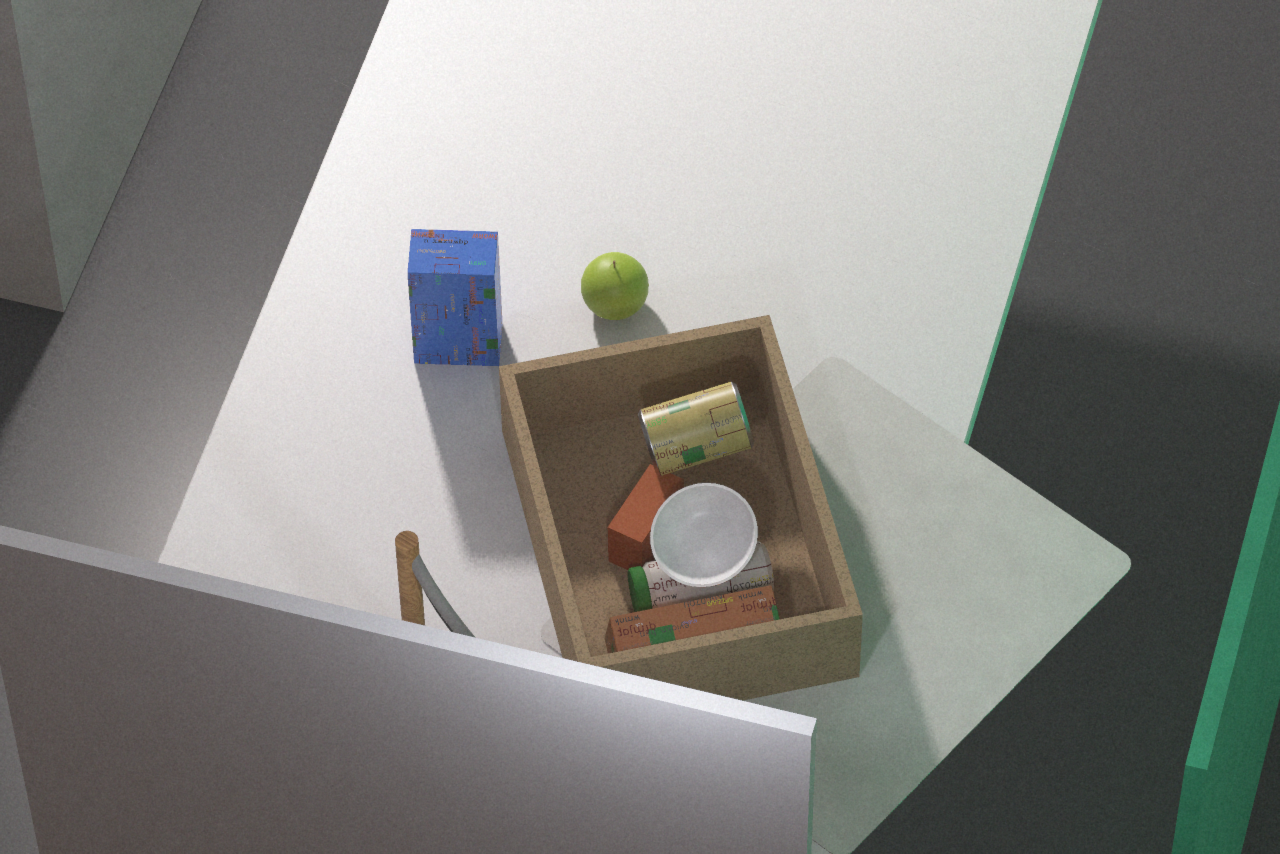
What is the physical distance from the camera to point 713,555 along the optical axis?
5.220 m

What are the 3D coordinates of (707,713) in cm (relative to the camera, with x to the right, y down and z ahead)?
(6.2, 26.5, 455.8)

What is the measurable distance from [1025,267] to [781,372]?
1253mm

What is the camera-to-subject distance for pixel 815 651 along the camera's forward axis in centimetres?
515.6

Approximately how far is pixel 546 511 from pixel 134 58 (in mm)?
1545

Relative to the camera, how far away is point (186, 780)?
4936 millimetres

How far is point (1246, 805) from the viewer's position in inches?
227.21

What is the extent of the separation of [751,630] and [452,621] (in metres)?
0.360

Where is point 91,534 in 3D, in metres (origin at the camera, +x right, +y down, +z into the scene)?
(-0.695, 0.136, 6.256)

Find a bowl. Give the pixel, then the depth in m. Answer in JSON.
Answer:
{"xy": [704, 535], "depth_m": 5.229}

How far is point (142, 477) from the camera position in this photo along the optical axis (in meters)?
6.307

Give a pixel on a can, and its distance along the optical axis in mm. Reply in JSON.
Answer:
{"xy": [696, 428], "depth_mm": 5234}

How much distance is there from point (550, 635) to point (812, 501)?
1.031 feet

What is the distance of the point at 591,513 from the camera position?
17.515ft

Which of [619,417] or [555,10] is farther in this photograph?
[555,10]

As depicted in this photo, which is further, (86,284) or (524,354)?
(86,284)

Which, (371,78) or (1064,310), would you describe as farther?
(1064,310)

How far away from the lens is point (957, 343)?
17.961 ft

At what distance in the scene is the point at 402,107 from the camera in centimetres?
567.7
